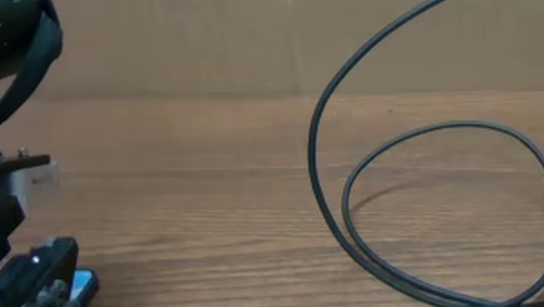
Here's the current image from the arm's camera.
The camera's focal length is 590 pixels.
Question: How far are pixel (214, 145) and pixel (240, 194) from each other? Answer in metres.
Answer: Approximately 0.100 metres.

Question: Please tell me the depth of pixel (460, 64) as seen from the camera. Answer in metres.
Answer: Approximately 0.588 metres.

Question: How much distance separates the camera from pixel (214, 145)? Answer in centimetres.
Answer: Approximately 58.0 centimetres.

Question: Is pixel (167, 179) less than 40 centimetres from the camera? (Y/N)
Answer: N.

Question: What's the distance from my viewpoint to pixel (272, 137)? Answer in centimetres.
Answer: Approximately 57.2 centimetres.

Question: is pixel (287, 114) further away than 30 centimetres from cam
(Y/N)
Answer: Y.

